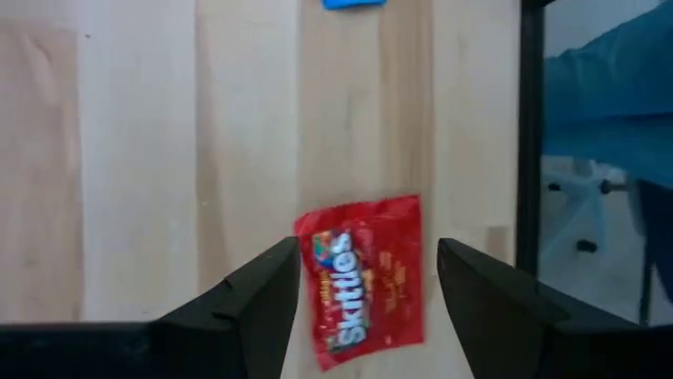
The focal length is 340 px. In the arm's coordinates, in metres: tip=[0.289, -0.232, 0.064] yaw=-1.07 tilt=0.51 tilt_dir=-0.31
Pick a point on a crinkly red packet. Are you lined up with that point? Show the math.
Crinkly red packet: pixel (361, 236)
Going straight down, the gripper lands at: (315, 232)
Error right in the image: about 0.024 m
Error up in the image: about -0.003 m
Image right, in the arm's axes = (cos(yaw), sin(yaw)) = (cos(-1.07), sin(-1.07)) = (0.480, -0.877)
Image up, in the arm's axes = (-sin(yaw), cos(yaw)) = (0.877, 0.480)
Move = error right * image right + error up * image up = 0.024 * (0.480, -0.877) + (-0.003) * (0.877, 0.480) = (0.009, -0.022) m
Target = tip + move = (0.289, -0.232) + (0.009, -0.022) = (0.298, -0.254) m
Length of the move = sqrt(0.009^2 + (-0.022)^2) = 0.024 m
Lined up (within 0.02 m)? 0.024 >= 0.02, so no
